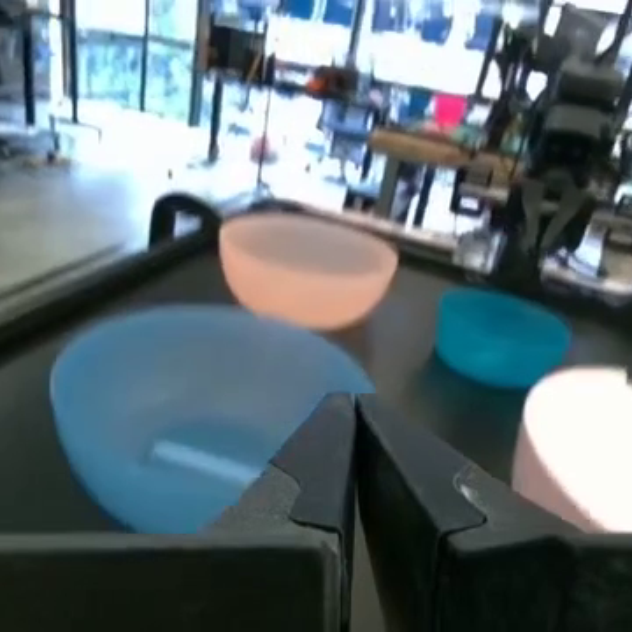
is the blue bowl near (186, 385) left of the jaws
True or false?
true

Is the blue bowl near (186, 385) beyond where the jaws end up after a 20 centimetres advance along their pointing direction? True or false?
true

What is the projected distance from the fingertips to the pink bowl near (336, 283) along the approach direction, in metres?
around 0.363 metres

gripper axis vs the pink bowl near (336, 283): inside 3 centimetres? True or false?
false

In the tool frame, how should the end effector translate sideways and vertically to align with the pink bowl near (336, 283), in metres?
right: 0.018 metres and down: 0.078 metres

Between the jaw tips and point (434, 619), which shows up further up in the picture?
the jaw tips

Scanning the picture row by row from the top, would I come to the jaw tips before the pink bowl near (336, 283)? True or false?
false

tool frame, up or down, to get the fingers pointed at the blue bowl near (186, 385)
down

